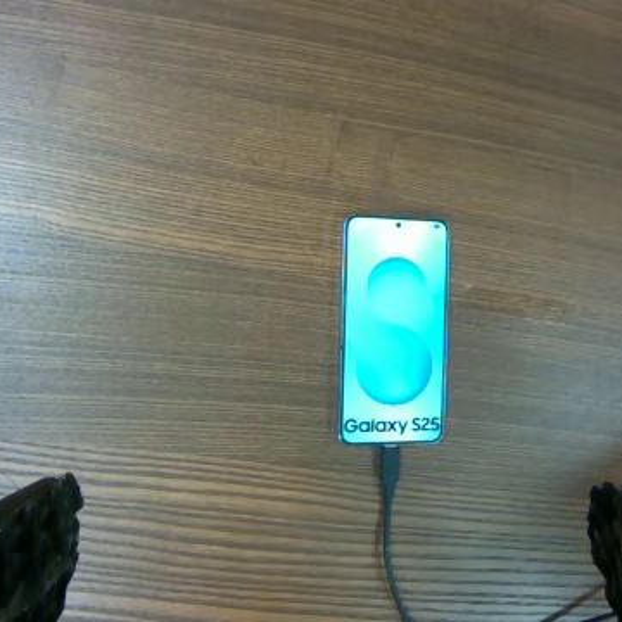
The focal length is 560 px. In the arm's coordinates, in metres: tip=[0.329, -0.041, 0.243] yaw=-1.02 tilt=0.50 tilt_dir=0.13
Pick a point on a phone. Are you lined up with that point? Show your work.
Phone: pixel (396, 247)
Going straight down, the gripper lands at: (250, 366)
Gap right in the image ≈ 0.090 m
Gap up in the image ≈ 0.075 m
Image right, in the arm's axes = (cos(yaw), sin(yaw)) = (cos(-1.02), sin(-1.02)) = (0.523, -0.852)
Image up, in the arm's axes = (-sin(yaw), cos(yaw)) = (0.852, 0.523)
Move = gap right · image right + gap up · image up = 0.090 · (0.523, -0.852) + 0.075 · (0.852, 0.523) = (0.111, -0.037) m
New position = tip + move = (0.329, -0.041) + (0.111, -0.037) = (0.440, -0.078) m
Length of the move = √(0.111² + (-0.037)²) = 0.117 m
Lined up (within 0.02 m)? 0.117 ≥ 0.02, so no
